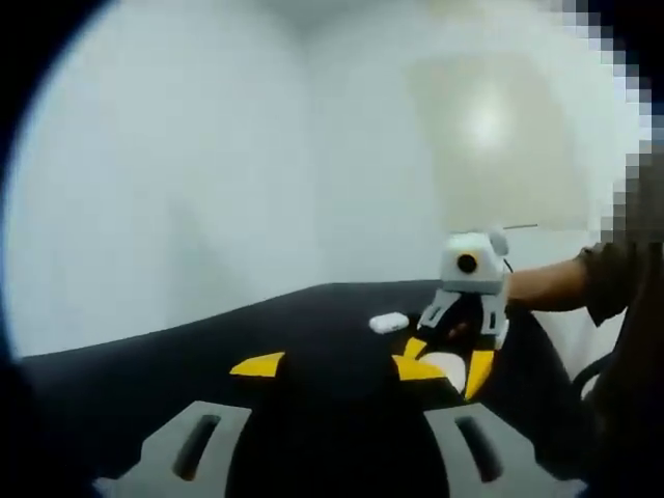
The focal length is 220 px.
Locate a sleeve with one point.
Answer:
[612,286]

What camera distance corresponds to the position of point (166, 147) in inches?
15.37

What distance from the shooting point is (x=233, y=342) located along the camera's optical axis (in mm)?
317

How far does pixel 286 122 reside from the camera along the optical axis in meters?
0.740

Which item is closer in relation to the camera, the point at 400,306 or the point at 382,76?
the point at 400,306

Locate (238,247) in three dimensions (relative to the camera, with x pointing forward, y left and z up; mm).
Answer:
(593, 289, 19)

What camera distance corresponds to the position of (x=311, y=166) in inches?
34.15

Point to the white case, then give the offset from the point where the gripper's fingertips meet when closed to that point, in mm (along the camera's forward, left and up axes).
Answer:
(447, 366), offset (27, -96, -45)

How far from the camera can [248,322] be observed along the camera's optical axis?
432 millimetres

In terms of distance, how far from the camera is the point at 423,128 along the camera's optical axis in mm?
621

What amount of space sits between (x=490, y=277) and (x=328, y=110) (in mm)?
898

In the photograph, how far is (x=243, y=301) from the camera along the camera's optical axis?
597mm

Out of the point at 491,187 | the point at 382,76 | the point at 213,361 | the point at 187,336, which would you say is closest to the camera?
the point at 213,361

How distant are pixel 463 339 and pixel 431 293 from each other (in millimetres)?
295

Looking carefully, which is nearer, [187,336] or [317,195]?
[187,336]

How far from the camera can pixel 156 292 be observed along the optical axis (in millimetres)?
385

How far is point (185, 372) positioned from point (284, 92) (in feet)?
3.198

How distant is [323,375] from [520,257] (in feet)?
2.206

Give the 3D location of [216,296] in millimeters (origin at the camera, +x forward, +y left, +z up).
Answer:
(525, 329, -114)
